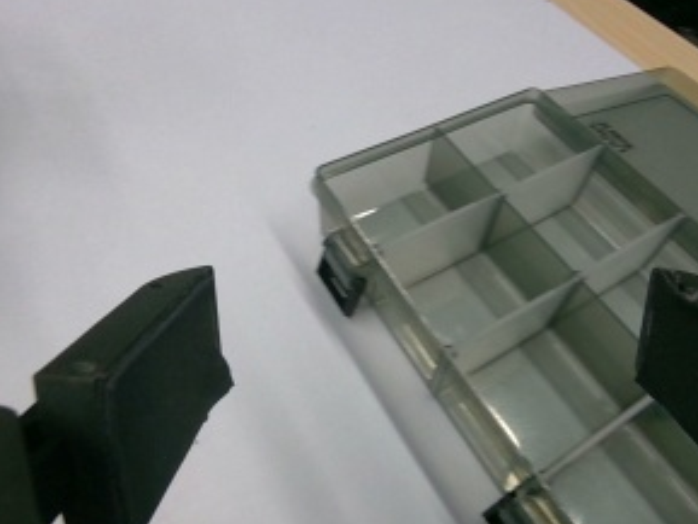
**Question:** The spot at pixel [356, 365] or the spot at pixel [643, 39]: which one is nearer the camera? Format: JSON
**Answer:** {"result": "spot at pixel [356, 365]"}

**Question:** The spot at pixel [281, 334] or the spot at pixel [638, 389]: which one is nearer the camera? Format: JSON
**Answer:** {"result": "spot at pixel [638, 389]"}

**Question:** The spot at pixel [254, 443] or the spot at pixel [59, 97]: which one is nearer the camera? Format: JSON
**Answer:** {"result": "spot at pixel [254, 443]"}

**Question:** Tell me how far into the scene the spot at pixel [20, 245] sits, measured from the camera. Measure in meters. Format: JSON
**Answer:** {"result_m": 0.248}

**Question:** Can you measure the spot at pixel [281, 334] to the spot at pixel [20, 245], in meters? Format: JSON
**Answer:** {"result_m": 0.129}

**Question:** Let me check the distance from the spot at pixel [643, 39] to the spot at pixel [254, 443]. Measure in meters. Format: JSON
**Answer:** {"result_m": 0.412}

